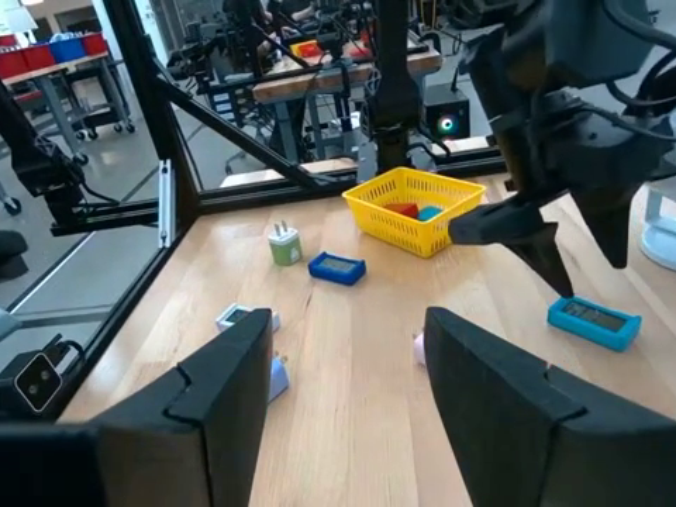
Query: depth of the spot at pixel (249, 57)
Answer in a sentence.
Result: The depth of the spot at pixel (249, 57) is 209.4 centimetres.
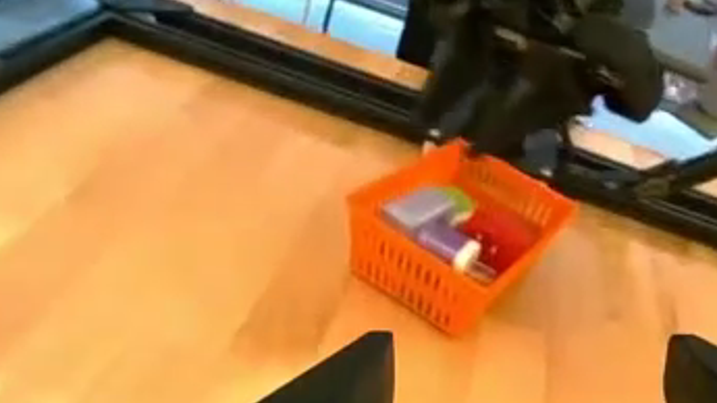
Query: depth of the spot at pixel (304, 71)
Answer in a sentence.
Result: The depth of the spot at pixel (304, 71) is 67.8 centimetres.
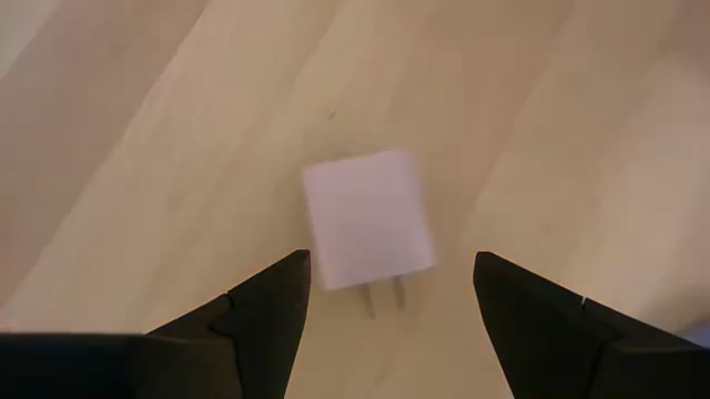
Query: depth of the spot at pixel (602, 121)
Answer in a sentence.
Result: The depth of the spot at pixel (602, 121) is 17.1 centimetres.
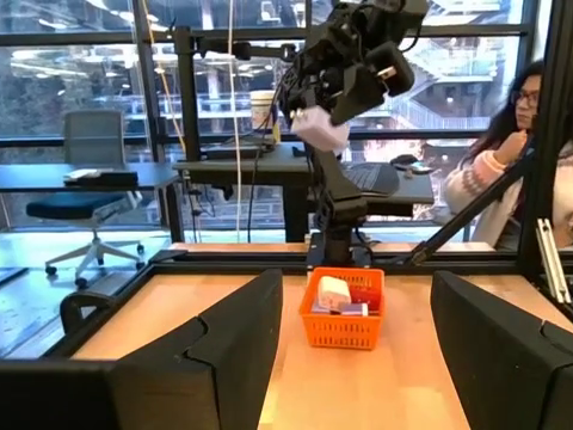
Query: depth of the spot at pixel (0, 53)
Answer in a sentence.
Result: The depth of the spot at pixel (0, 53) is 335.9 centimetres.
